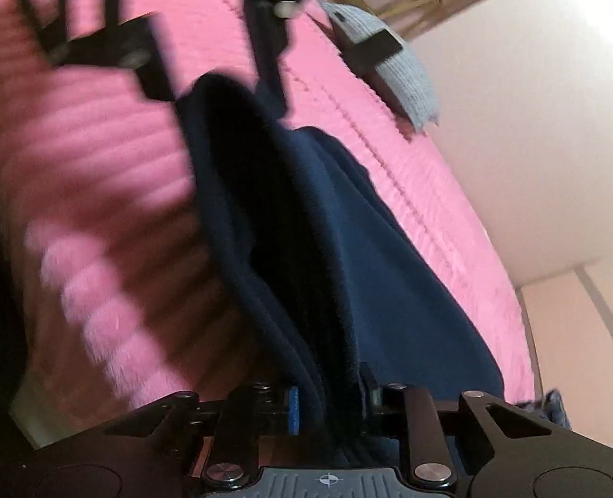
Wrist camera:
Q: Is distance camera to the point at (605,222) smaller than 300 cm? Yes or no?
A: Yes
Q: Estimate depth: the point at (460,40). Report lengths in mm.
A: About 1298 mm from the camera.
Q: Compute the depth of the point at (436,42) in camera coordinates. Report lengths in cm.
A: Estimated at 134.8 cm.
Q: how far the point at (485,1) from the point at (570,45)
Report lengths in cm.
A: They're about 43.0 cm apart.
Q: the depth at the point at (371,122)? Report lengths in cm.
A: Roughly 58.9 cm from the viewpoint.
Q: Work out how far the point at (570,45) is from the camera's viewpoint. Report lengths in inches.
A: Around 42.0 in.
